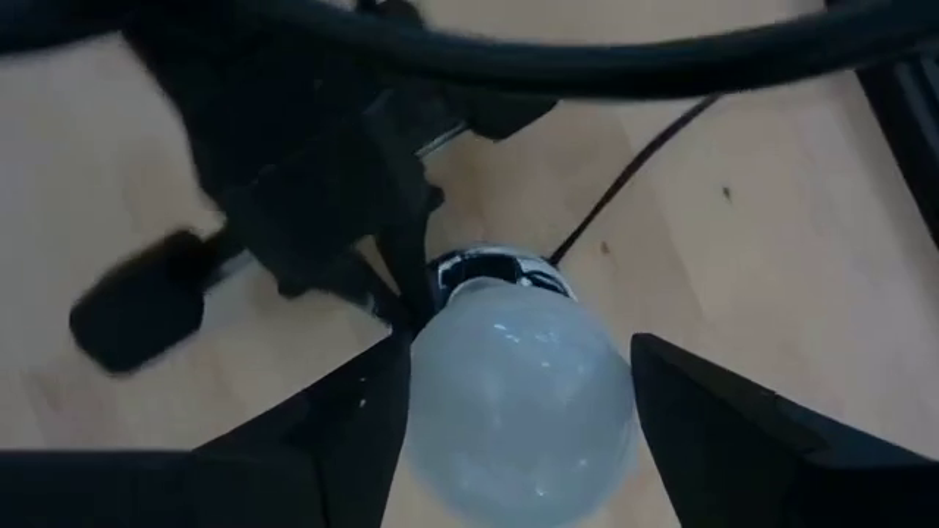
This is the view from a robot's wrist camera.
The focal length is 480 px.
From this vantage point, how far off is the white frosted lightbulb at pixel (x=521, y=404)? 11 cm
